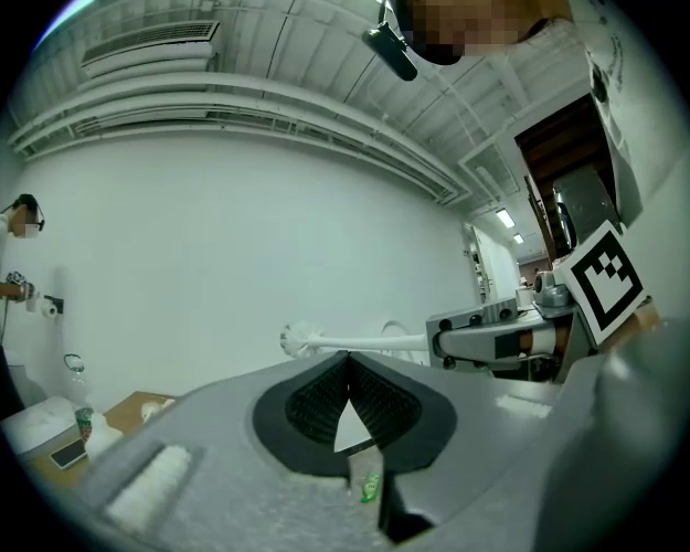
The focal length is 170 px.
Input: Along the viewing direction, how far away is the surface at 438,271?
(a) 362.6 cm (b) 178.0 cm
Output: (b) 178.0 cm
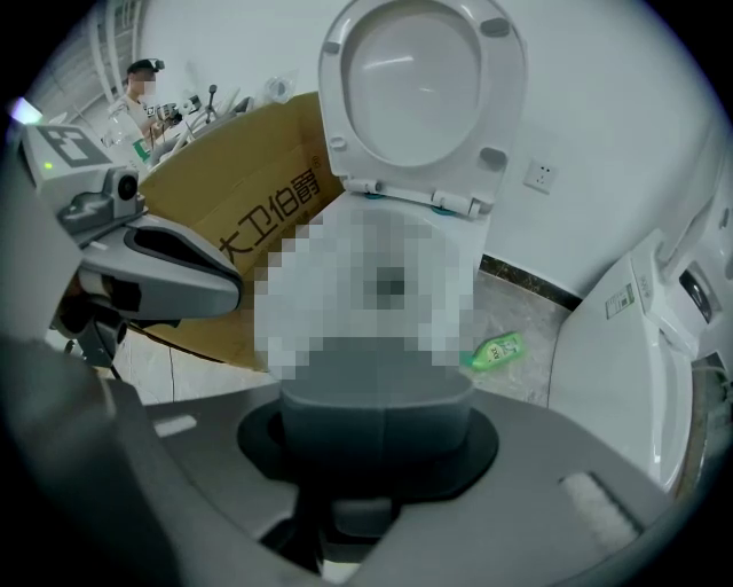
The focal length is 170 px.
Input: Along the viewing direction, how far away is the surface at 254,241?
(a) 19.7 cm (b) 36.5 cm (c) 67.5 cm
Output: (b) 36.5 cm
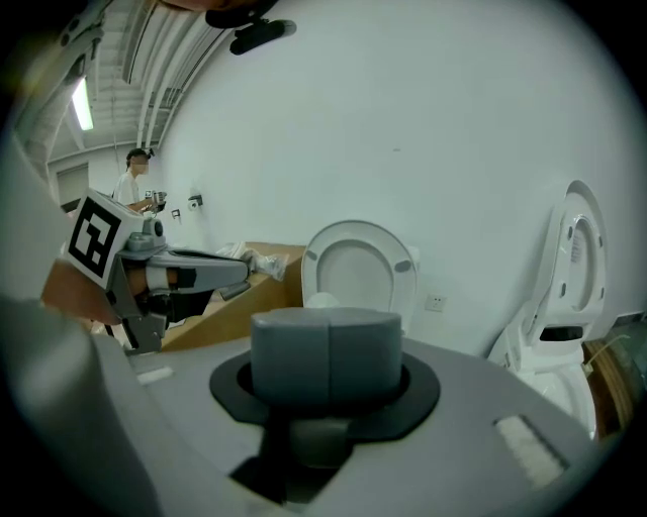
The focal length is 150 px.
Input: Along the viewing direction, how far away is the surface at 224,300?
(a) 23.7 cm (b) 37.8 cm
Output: (b) 37.8 cm
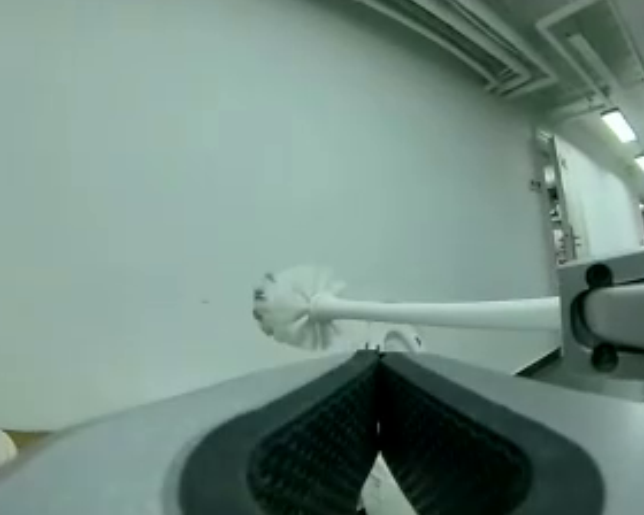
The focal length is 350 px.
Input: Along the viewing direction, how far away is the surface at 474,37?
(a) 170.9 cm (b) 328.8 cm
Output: (a) 170.9 cm
